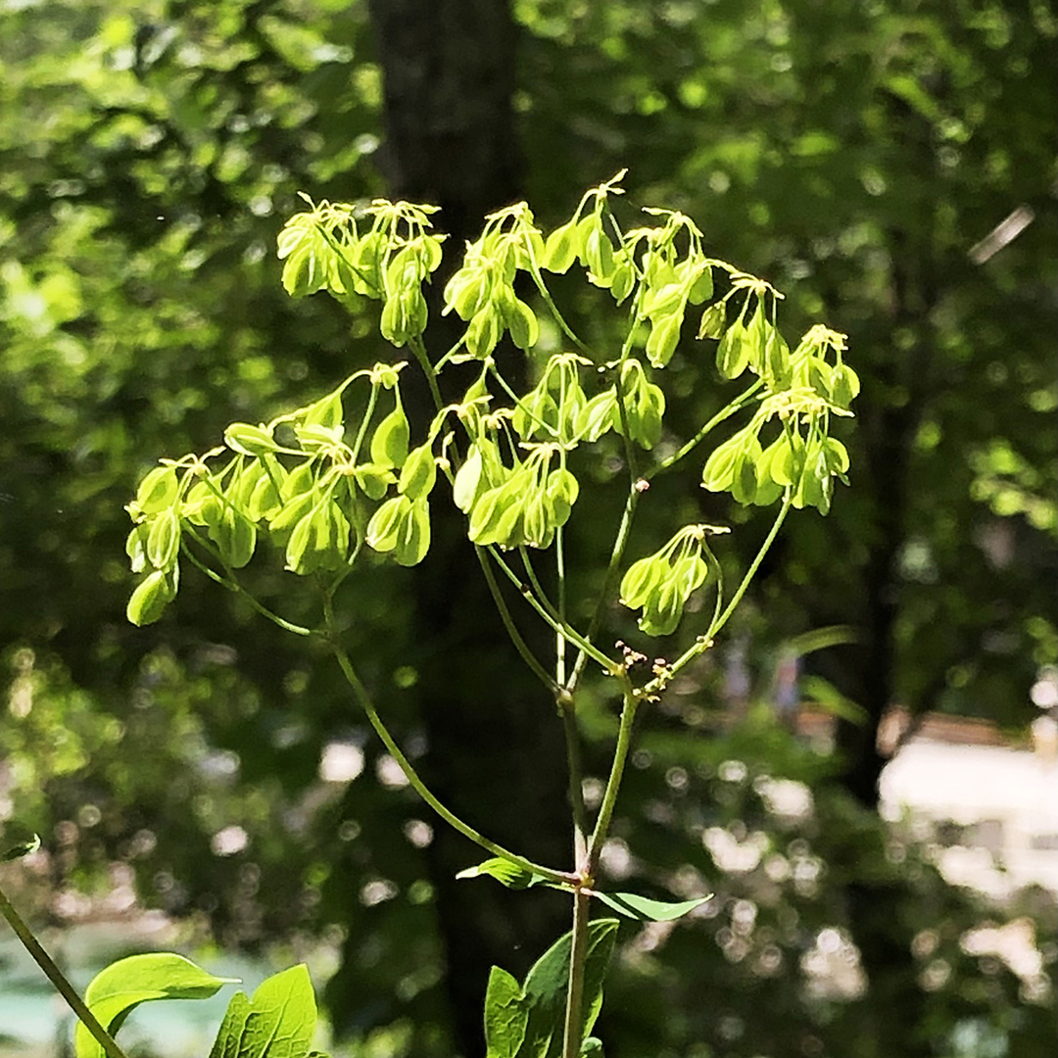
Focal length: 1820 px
[request] How far is the green stem @ x=422, y=786 away from the green seed pod @ x=391, y=439? Roughly is fine.
[reply] 43 millimetres
[request] How far is the green leaf @ x=649, y=907 away from point x=549, y=507? Roughly is fine.
[reply] 54 millimetres
[request] How far is point x=809, y=461 away from point x=478, y=499? Roughly is fine.
[reply] 38 millimetres
[request] For this image, determine the depth of the green leaf @ x=649, y=907. Roughly is fine.
[reply] 223 millimetres
[request] How far is point x=549, y=507 from where the picture was taken? Roughly is fine.
[reply] 203 millimetres
